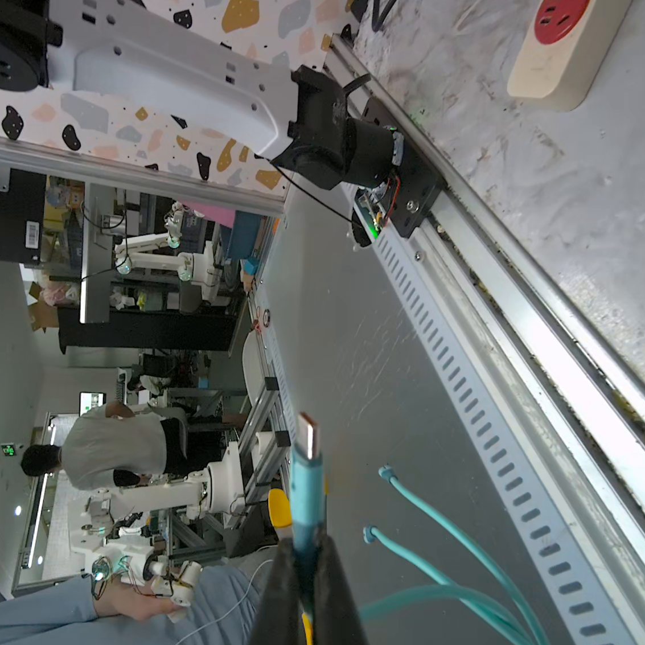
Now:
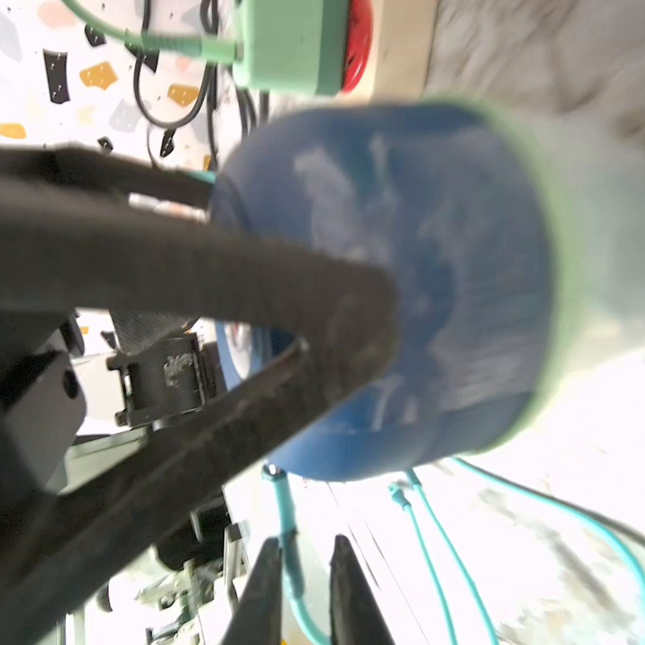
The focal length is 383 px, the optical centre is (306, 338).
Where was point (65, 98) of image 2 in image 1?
out of view
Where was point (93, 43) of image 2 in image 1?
out of view
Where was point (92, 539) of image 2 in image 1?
moved
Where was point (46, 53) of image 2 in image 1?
out of view
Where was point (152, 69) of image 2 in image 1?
out of view
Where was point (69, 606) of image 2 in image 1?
moved
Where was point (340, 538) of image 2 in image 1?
moved
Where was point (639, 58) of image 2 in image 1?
out of view
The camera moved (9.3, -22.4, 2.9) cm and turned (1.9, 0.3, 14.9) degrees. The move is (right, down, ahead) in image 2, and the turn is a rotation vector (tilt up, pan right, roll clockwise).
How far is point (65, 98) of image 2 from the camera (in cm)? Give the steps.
Same point in image 1: out of view, so can't triangulate
Depth by eye ≈ 47.0 cm
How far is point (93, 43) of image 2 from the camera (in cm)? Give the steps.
Same point in image 1: out of view, so can't triangulate
Depth by eye ≈ 44.8 cm
